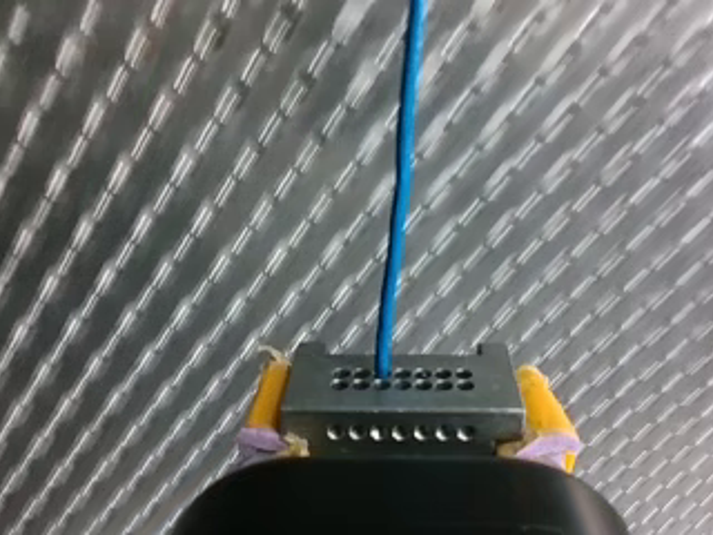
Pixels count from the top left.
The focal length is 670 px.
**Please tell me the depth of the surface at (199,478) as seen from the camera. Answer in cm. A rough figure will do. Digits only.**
30

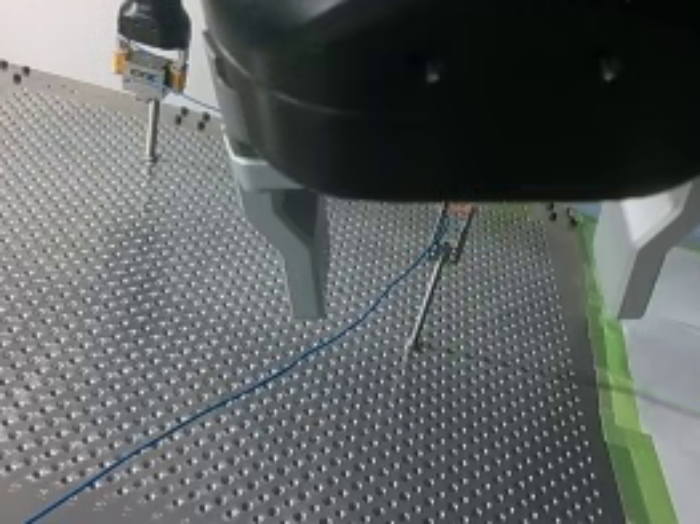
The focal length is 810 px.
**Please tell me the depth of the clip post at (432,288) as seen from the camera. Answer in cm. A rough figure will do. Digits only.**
78

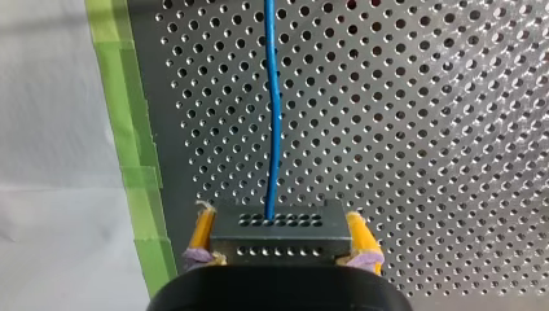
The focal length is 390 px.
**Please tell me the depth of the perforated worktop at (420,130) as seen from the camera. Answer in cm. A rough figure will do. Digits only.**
37

